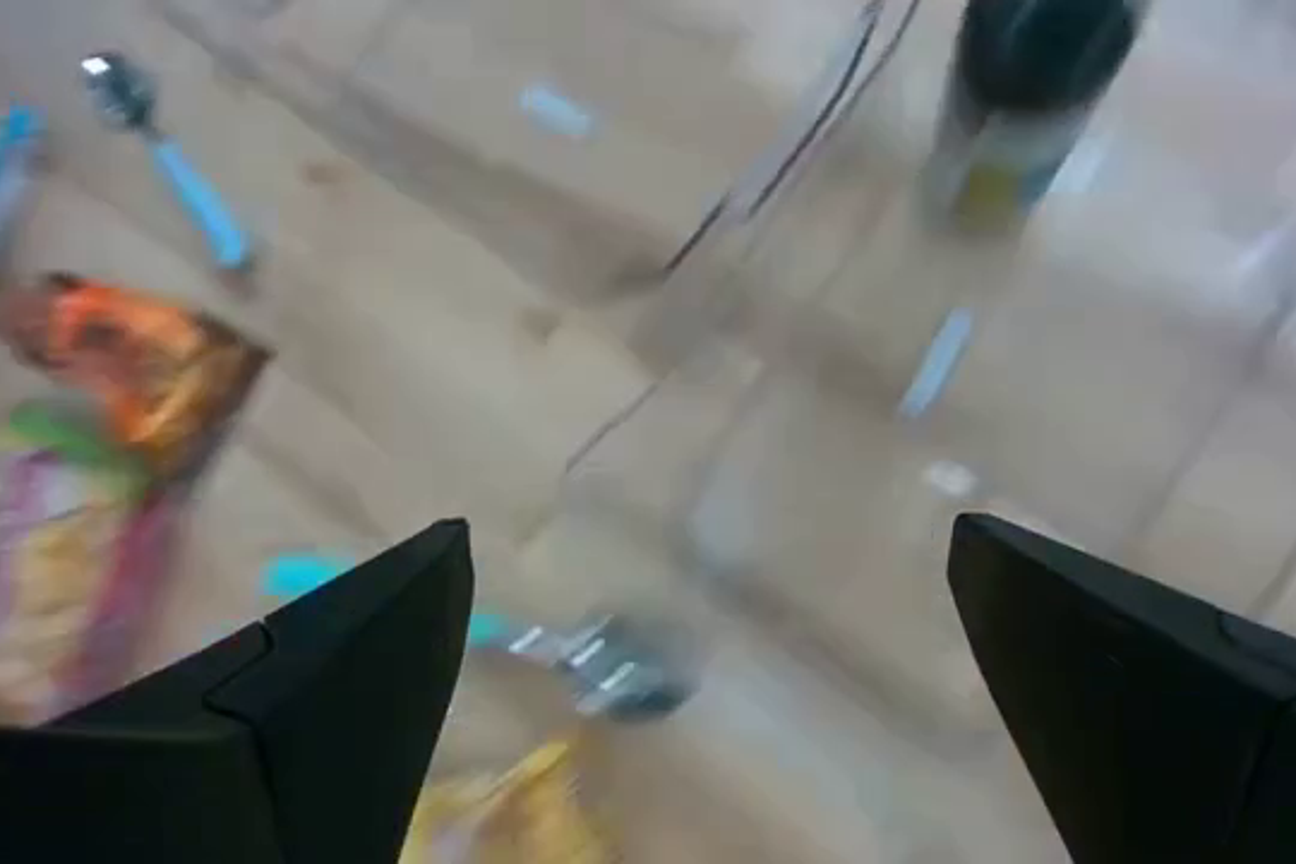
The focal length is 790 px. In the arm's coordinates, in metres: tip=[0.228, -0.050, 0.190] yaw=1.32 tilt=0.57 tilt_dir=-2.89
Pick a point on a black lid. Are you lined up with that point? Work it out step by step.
Black lid: at (1042, 49)
Where the gripper would land: (843, 546)
Error right in the picture ~ 0.063 m
Error up in the picture ~ 0.130 m
Picture right, in the arm's axes = (cos(yaw), sin(yaw)) = (cos(1.32), sin(1.32)) = (0.248, 0.969)
Picture up, in the arm's axes = (-sin(yaw), cos(yaw)) = (-0.969, 0.248)
Move = error right * picture right + error up * picture up = 0.063 * (0.248, 0.969) + 0.130 * (-0.969, 0.248) = (-0.110, 0.093) m
New position = tip + move = (0.228, -0.050) + (-0.110, 0.093) = (0.118, 0.043) m
Distance to move = sqrt((-0.110)**2 + 0.093**2) = 0.144 m
Lined up (within 0.02 m)? 0.144 >= 0.02, so no
